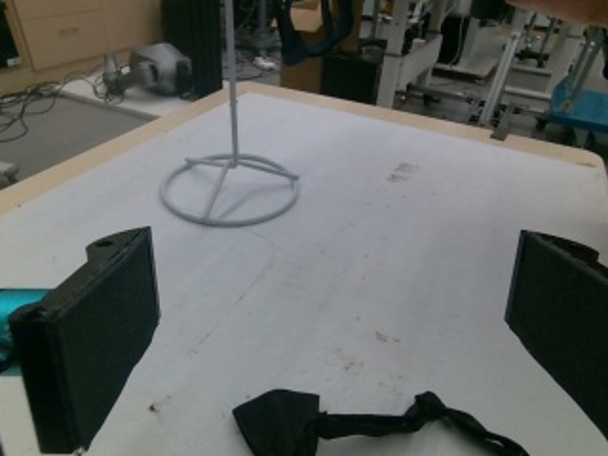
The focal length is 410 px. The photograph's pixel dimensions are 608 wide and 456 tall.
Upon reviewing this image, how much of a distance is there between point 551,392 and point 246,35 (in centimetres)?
352.9

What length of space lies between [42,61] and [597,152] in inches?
123.67

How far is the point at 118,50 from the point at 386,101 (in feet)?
6.363

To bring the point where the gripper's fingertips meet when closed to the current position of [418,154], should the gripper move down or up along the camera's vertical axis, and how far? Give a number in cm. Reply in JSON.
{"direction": "up", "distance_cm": 9.7}

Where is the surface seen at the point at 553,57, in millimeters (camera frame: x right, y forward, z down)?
(1947, 3254, -1328)

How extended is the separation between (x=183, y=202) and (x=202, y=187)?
3.3 cm

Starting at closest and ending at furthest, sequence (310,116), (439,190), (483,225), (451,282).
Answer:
(451,282) < (483,225) < (439,190) < (310,116)

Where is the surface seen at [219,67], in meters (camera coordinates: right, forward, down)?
(-0.468, 2.260, -0.888)

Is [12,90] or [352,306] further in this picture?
[12,90]

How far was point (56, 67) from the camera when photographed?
2.486 meters

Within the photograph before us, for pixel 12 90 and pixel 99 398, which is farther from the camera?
pixel 12 90

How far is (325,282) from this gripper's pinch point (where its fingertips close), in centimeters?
20.4

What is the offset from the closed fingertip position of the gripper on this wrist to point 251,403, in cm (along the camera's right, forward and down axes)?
(-3.4, 10.6, 8.7)

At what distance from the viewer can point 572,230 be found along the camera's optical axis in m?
0.395

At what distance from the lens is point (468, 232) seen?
0.380 meters

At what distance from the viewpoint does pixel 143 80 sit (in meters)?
2.258

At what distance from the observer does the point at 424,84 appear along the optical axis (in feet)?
8.704

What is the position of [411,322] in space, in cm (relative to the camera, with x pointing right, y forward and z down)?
(7.4, 28.7, 6.5)

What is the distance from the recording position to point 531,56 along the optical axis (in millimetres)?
3469

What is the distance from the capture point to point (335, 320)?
0.934ft

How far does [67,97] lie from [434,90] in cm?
218.1

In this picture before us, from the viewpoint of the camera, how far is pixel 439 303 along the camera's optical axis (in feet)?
0.998

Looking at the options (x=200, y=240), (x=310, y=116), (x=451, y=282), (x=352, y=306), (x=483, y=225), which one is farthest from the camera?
(x=310, y=116)

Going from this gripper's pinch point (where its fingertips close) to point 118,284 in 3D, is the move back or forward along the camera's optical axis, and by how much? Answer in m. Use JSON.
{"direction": "back", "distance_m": 0.040}

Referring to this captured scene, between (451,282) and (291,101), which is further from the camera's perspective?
(291,101)

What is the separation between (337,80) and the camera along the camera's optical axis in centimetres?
218.7

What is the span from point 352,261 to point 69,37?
2898mm
